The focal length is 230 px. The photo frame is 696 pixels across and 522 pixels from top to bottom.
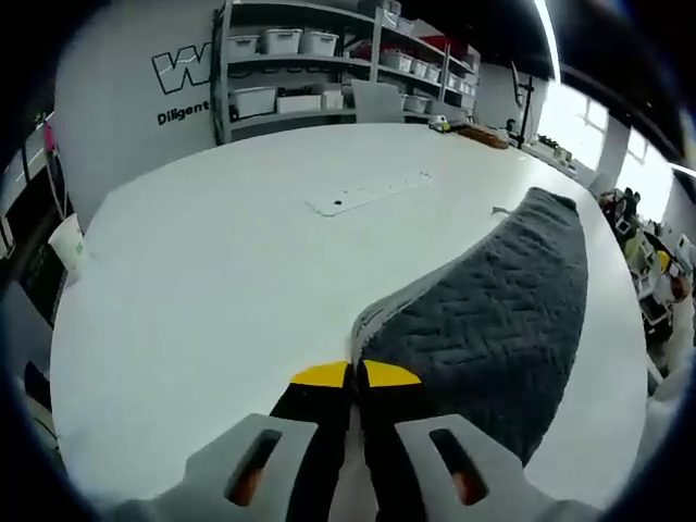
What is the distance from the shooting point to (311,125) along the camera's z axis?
7.885 feet

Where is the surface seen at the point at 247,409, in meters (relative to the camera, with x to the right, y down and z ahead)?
(-0.068, 0.096, 0.114)

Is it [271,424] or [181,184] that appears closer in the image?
[271,424]

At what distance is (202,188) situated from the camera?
351 millimetres

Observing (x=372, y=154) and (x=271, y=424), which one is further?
(x=372, y=154)

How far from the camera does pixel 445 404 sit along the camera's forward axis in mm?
108

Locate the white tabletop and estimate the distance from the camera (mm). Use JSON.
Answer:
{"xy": [218, 272], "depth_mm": 201}

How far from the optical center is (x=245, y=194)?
328 mm

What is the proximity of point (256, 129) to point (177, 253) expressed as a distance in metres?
2.38

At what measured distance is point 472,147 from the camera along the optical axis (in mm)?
819

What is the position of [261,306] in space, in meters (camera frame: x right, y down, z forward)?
(-0.076, 0.038, 0.178)

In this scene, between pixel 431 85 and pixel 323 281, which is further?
pixel 431 85

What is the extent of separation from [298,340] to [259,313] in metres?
0.04

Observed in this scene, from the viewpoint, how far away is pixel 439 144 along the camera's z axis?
733mm

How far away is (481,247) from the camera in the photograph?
24.0 centimetres

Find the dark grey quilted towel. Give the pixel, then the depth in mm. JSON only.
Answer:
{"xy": [495, 305], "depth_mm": 176}

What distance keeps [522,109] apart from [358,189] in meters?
2.31

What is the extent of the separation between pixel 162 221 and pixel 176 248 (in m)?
0.11

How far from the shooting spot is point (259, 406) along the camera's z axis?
4.62 inches
